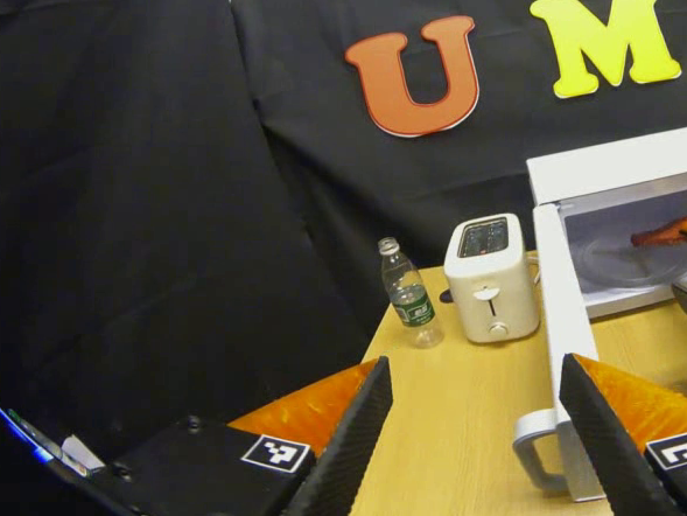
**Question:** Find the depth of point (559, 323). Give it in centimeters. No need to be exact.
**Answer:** 21 centimeters

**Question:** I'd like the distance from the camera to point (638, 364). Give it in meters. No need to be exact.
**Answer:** 0.36 meters

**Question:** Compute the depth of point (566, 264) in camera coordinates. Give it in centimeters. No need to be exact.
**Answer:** 27 centimeters

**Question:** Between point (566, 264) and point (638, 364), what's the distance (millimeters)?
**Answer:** 263 millimeters

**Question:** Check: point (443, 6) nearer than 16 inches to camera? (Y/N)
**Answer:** N

